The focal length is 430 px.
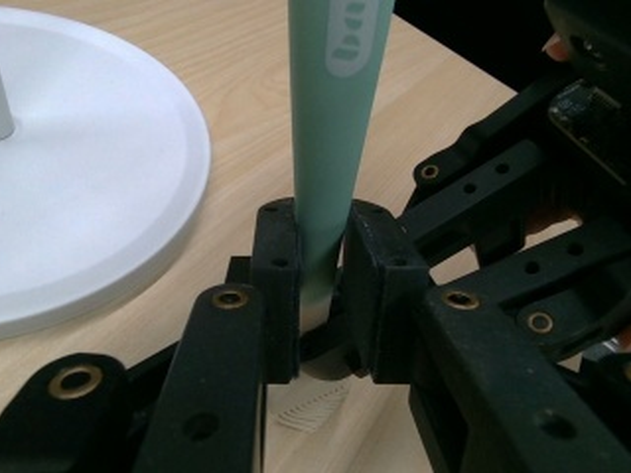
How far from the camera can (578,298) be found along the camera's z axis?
0.10 metres

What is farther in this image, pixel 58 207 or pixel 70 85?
pixel 70 85

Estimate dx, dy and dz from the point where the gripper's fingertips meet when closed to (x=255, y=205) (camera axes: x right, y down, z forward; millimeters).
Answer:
(-37, -19, 124)

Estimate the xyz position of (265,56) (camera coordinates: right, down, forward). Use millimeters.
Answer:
(-39, -138, 326)

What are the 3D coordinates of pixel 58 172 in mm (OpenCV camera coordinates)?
(-121, -30, 194)

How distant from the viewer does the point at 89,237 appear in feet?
0.59

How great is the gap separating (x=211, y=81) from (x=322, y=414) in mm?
222

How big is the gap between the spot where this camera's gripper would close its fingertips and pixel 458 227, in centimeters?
4.4

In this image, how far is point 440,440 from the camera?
0.07 m

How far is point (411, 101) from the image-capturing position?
1.165 feet

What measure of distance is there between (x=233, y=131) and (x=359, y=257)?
0.648 ft

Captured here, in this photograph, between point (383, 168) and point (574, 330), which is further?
point (383, 168)

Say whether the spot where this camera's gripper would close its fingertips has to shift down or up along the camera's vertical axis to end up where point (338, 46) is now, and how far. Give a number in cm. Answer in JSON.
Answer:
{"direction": "up", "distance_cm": 3.1}

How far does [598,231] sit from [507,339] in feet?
0.18

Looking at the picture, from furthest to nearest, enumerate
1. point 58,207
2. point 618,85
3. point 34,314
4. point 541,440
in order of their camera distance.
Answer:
point 58,207 > point 34,314 > point 618,85 > point 541,440

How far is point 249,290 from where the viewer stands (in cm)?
7.8

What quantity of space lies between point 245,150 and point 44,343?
150 millimetres

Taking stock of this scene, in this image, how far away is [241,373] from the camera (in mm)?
58

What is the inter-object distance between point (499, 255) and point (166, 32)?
27.7cm

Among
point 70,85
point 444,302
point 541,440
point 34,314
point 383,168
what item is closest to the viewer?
point 541,440

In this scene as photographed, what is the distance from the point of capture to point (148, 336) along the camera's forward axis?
0.573 feet

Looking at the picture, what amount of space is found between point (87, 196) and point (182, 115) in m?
0.08

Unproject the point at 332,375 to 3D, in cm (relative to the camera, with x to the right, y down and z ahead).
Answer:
(0.5, 4.3, 13.2)

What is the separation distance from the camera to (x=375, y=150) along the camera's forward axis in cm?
30.0

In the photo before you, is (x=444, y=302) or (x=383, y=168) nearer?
(x=444, y=302)

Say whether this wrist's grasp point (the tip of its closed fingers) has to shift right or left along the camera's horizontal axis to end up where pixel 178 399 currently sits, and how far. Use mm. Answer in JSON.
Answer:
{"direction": "left", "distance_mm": 21}

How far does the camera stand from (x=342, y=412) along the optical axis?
184 millimetres
